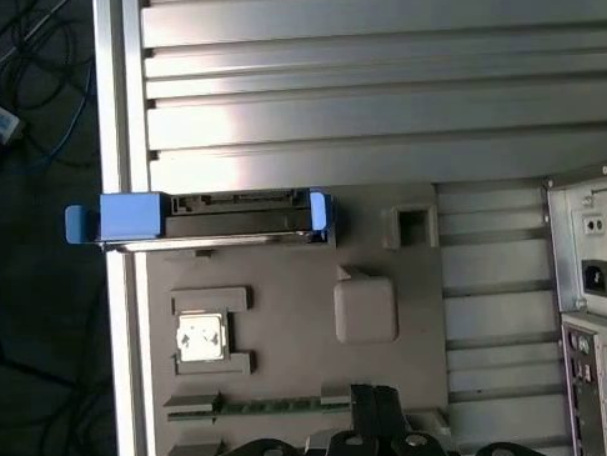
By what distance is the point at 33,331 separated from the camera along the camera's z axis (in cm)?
123.1

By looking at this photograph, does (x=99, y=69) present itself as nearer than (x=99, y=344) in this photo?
Yes

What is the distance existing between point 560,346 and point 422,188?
159 mm

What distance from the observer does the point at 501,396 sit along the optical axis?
1.207 ft

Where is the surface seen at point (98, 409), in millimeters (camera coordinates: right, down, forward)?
(-498, 440, 1226)

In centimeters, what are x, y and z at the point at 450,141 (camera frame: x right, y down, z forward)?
(11.3, -6.6, 37.3)

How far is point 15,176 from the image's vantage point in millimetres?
1234

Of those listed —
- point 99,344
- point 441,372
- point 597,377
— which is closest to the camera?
point 597,377

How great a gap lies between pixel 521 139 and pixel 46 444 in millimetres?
1312

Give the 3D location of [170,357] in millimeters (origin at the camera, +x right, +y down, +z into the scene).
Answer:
(-96, 94, 363)

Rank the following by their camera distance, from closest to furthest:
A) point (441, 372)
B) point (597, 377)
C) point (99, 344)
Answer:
point (597, 377) < point (441, 372) < point (99, 344)

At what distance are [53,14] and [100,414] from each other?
98.6 centimetres

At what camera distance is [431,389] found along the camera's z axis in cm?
36.5

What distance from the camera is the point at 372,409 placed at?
14.0 cm

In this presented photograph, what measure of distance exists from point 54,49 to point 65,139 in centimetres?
22.4

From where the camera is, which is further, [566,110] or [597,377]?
[566,110]

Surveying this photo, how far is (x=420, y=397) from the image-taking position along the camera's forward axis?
1.197 feet

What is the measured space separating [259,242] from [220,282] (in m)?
0.14

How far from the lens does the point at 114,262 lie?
1.253 feet

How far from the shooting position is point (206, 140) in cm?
38.1

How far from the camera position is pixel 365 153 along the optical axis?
1.233 ft

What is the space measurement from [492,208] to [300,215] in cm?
21.1
